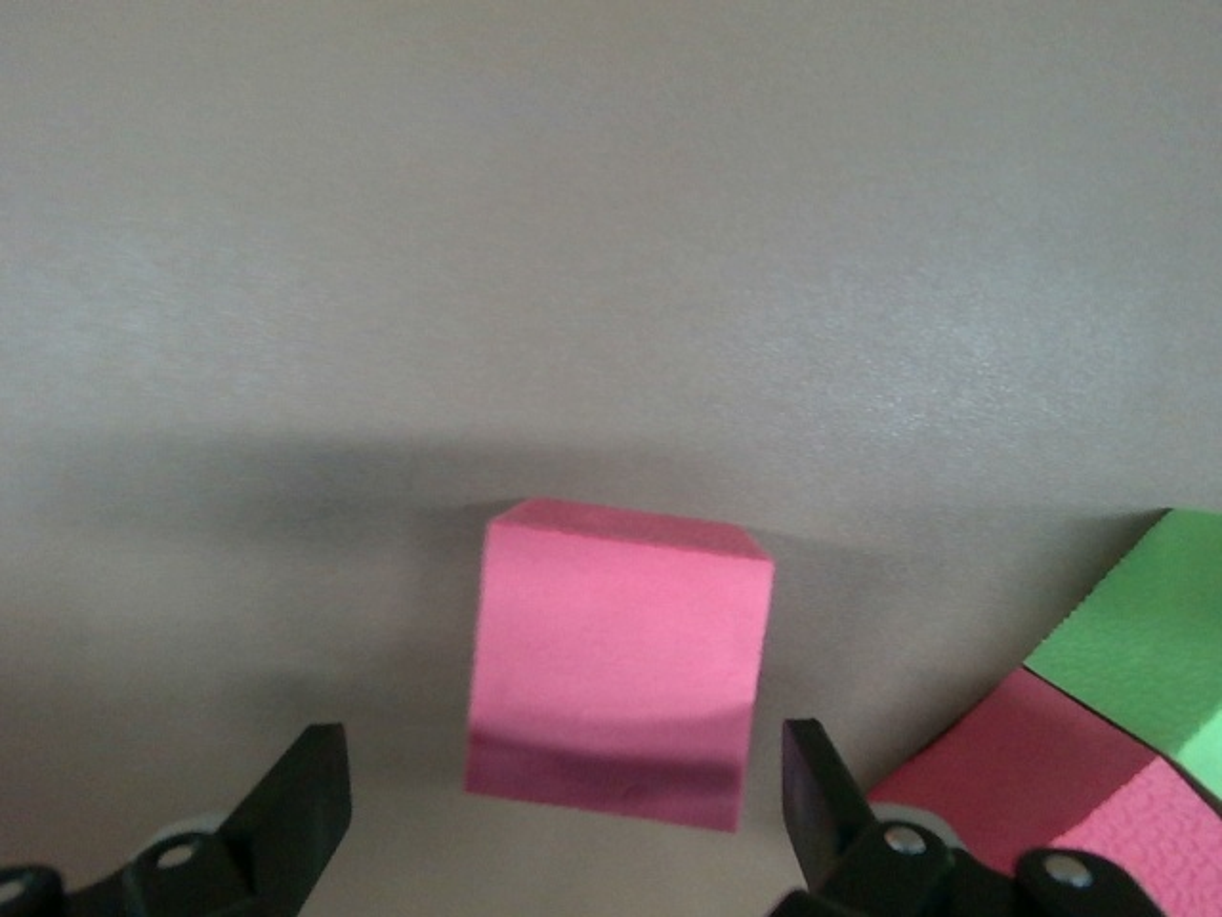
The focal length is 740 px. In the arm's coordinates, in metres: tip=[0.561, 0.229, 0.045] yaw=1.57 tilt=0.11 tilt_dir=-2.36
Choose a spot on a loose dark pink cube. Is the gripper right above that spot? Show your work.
Loose dark pink cube: pixel (621, 656)
Where the gripper would land: (566, 730)
Error right in the picture: about 0.013 m
Error up in the picture: about 0.020 m
Picture right, in the arm's axes = (cos(yaw), sin(yaw)) = (cos(1.57), sin(1.57)) = (0.001, 1.000)
Picture up, in the arm's axes = (-sin(yaw), cos(yaw)) = (-1.000, 0.001)
Move = error right * picture right + error up * picture up = 0.013 * (0.001, 1.000) + 0.020 * (-1.000, 0.001) = (-0.020, 0.013) m
Goal = tip + move = (0.561, 0.229) + (-0.020, 0.013) = (0.541, 0.242) m
Length of the move = sqrt((-0.020)^2 + 0.013^2) = 0.024 m
Lined up (within 0.02 m)? 0.024 >= 0.02, so no
